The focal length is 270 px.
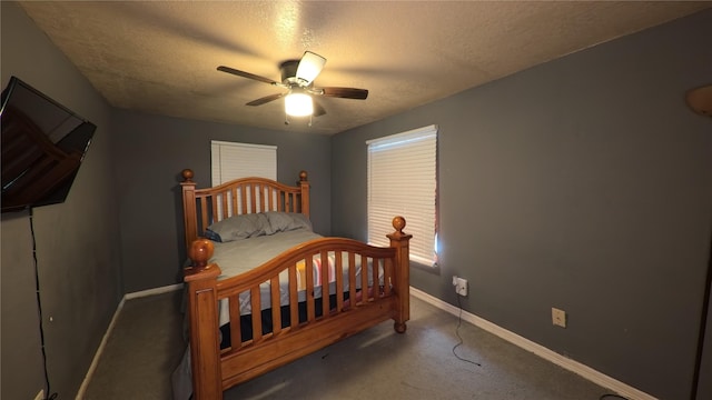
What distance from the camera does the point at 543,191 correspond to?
193 centimetres

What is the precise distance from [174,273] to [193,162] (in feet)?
4.31

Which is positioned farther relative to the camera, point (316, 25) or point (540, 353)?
point (540, 353)

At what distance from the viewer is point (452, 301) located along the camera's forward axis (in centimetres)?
259

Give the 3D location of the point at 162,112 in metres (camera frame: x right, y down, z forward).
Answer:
(-2.08, -0.94, 2.92)

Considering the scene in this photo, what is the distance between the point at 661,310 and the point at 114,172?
14.2ft

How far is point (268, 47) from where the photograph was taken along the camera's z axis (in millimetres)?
1580

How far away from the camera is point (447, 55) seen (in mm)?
1723

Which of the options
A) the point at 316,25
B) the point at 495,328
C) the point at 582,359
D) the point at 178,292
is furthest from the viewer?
the point at 178,292

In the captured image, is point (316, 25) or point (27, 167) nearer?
point (27, 167)

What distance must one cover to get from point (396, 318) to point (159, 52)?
2.48m

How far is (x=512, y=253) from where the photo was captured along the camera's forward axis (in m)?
2.13

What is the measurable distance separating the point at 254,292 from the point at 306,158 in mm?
2749

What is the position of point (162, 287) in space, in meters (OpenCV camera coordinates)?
(-2.21, 1.00, 3.11)

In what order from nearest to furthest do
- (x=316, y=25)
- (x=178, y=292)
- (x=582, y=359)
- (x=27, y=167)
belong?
(x=27, y=167) < (x=316, y=25) < (x=582, y=359) < (x=178, y=292)

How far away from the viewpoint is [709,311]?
1.33m

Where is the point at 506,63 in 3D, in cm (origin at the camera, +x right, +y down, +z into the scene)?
(104, -94, 188)

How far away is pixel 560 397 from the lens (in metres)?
1.59

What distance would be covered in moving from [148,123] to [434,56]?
3.02 meters

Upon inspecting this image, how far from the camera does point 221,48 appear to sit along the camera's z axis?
5.23 feet

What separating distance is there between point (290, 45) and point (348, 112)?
4.85 feet

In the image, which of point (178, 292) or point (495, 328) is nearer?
point (495, 328)

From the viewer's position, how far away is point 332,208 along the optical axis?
4281 mm
